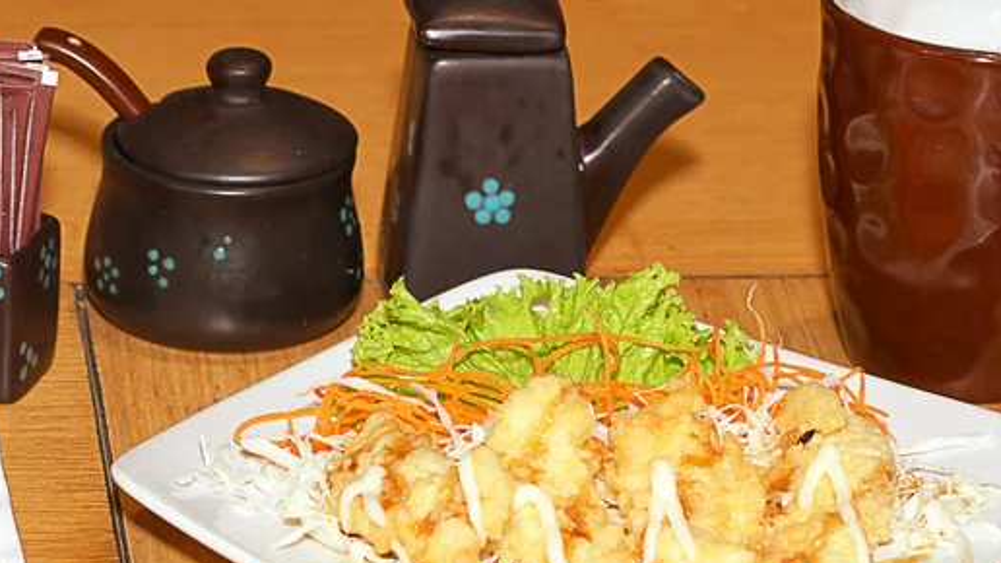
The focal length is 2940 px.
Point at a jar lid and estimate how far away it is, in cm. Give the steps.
Position in the image: (239, 129)
Endpoints: (119, 127), (355, 131)
Apparent size = sqrt((355 - 119)**2 + (131 - 127)**2) = 236 px
Physical size ~ 7.1 cm
Distance from the camera = focal length * physical size / apparent size = 2940 * 7.1 / 236 = 88.4 cm
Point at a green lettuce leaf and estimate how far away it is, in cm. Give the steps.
Position in the image: (551, 315)
Endpoints: (361, 331), (742, 331)
Apparent size = 742 - 361 = 381 px
Physical size ~ 11.2 cm
Distance from the camera = focal length * physical size / apparent size = 2940 * 11.2 / 381 = 86.4 cm
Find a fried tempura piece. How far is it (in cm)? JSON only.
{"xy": [823, 513], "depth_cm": 76.8}
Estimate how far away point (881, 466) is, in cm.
78.0
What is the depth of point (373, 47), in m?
1.122
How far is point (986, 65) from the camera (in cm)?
83.3
